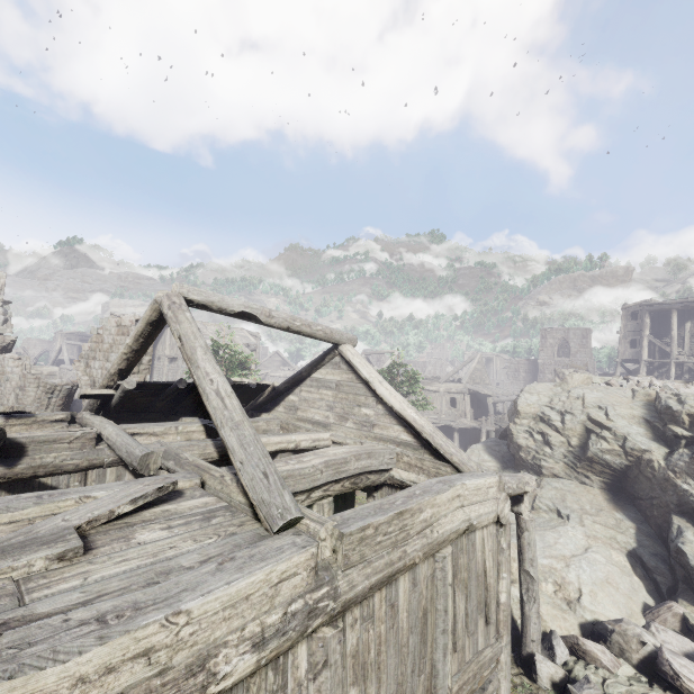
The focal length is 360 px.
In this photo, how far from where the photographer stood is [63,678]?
2.11m

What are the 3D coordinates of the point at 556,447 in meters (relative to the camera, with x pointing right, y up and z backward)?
(8.53, -4.12, -14.66)

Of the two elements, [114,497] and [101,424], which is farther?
[101,424]

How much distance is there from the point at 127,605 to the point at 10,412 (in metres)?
8.66

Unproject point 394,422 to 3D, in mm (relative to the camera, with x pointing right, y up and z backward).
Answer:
(1134, -1837, -8663)

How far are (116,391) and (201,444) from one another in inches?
127

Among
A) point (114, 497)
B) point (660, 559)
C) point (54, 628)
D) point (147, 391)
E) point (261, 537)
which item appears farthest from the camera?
point (660, 559)

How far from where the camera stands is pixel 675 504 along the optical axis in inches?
428

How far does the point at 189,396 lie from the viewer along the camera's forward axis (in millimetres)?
10077

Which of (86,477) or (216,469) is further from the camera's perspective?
(86,477)

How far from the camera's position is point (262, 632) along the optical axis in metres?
3.03

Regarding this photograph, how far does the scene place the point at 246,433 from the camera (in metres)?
4.68

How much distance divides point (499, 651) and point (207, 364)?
7494 millimetres

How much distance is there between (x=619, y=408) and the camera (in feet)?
45.2

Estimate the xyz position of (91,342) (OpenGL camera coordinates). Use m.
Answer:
(-9.02, 0.13, -12.72)

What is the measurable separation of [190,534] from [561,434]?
15.3 meters

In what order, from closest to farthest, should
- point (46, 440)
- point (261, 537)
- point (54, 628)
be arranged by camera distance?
1. point (54, 628)
2. point (261, 537)
3. point (46, 440)

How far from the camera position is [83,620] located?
2381 millimetres

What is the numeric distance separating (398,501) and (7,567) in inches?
157

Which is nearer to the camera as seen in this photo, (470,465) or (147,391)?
(470,465)

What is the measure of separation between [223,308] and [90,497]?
443 centimetres

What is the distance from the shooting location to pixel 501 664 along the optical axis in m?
6.83

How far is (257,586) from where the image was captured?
10.0ft
